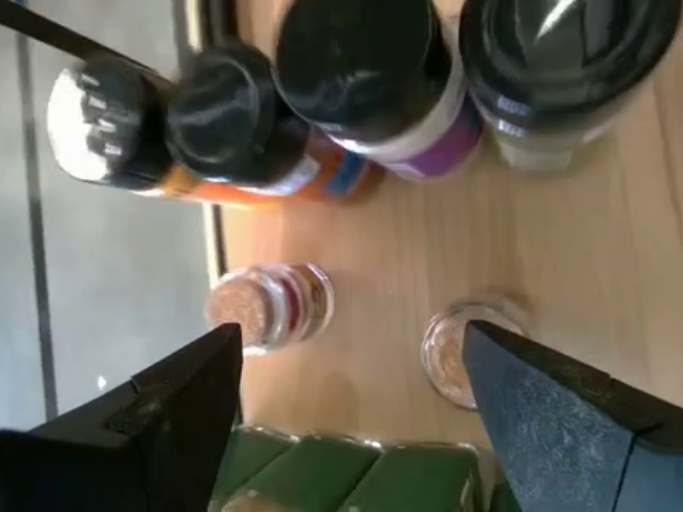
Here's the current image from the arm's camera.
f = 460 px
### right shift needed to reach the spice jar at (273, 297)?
No.

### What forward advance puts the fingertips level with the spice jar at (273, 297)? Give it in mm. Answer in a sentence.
The approach depth from the fingertips to the spice jar at (273, 297) is about 77mm.

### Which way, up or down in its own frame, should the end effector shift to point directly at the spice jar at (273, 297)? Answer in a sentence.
To aim directly at the spice jar at (273, 297), the end effector must shift, in its own frame, down.

